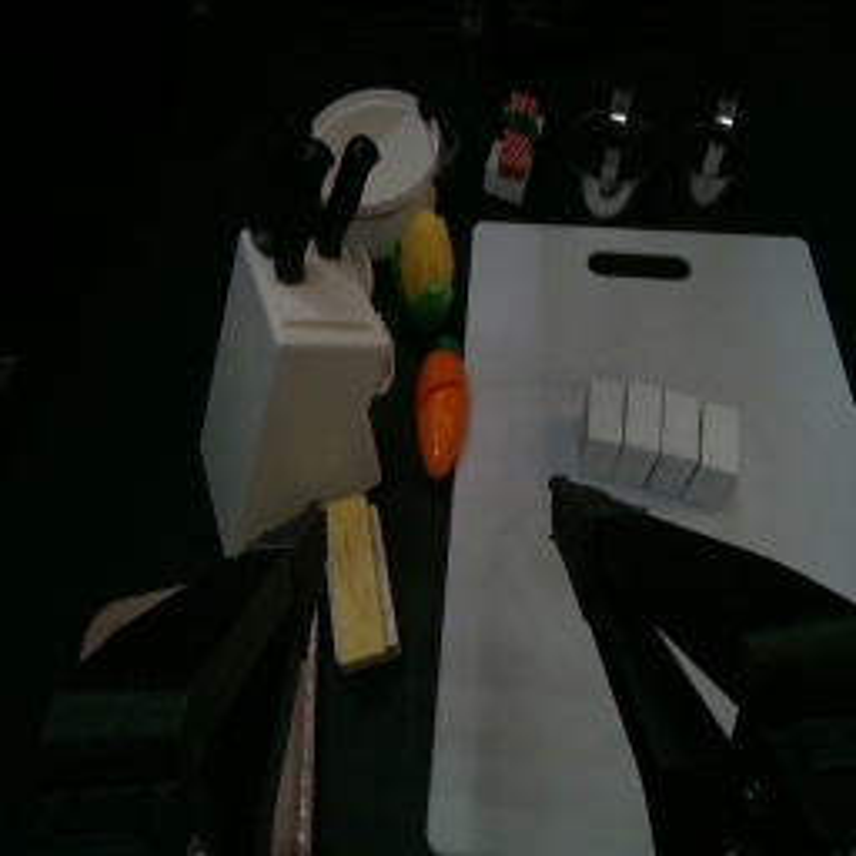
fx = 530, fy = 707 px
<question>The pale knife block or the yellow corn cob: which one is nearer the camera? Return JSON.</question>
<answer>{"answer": "pale knife block"}</answer>
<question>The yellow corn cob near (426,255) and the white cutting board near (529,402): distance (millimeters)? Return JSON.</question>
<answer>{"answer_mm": 107}</answer>
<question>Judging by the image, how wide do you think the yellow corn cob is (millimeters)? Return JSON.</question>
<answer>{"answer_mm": 42}</answer>
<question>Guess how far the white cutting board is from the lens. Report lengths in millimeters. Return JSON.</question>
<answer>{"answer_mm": 373}</answer>
